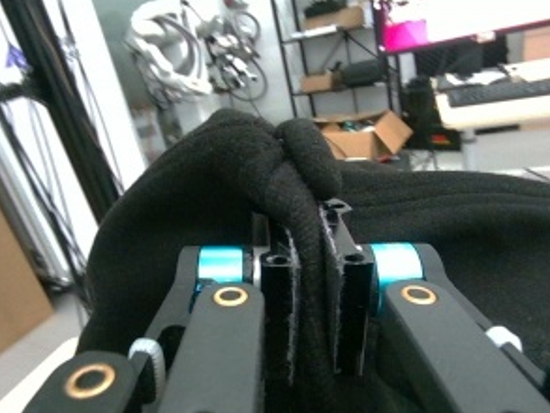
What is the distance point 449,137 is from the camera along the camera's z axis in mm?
2608

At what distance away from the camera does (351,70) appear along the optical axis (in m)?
2.767

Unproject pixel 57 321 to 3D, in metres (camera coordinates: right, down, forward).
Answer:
(-1.000, 0.530, 1.817)

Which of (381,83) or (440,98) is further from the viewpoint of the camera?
(381,83)

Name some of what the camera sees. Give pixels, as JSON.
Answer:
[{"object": "hat", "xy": [299, 181]}]

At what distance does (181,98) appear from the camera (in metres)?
2.798

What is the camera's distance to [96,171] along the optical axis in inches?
48.05

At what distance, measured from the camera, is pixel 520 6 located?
1277 mm

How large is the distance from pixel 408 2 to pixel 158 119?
201.0 cm

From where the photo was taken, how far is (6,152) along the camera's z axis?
1.553m

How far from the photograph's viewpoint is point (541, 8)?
1263 mm

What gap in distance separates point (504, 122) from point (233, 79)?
2153 mm

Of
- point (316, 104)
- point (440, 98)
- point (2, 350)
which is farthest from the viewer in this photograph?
point (316, 104)

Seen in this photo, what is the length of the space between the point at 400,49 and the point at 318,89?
1.556 meters

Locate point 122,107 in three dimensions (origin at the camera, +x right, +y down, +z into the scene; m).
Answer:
(-0.778, -0.505, 2.050)

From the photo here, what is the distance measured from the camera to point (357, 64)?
9.087 feet

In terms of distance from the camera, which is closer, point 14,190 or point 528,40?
point 14,190

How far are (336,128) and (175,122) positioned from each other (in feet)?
3.893
